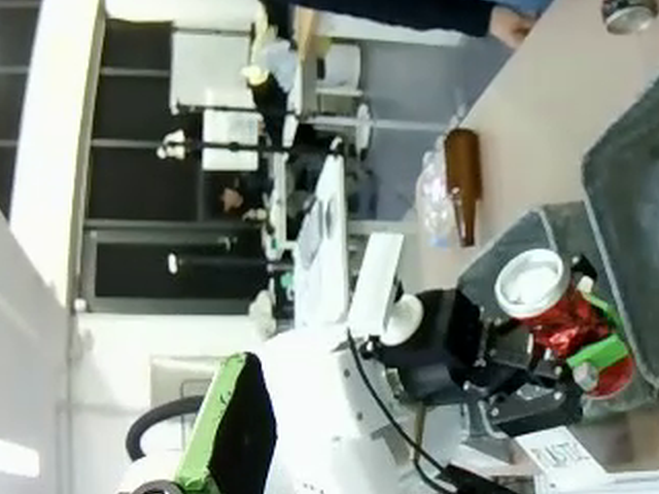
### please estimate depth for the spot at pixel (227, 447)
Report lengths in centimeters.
12.5 cm

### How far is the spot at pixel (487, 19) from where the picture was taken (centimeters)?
112.8 cm

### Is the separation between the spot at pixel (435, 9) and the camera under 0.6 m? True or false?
False

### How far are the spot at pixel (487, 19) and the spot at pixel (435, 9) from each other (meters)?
0.093 m

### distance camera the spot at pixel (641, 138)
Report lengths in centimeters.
57.1 cm

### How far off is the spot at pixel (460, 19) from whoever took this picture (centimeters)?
112.4 cm

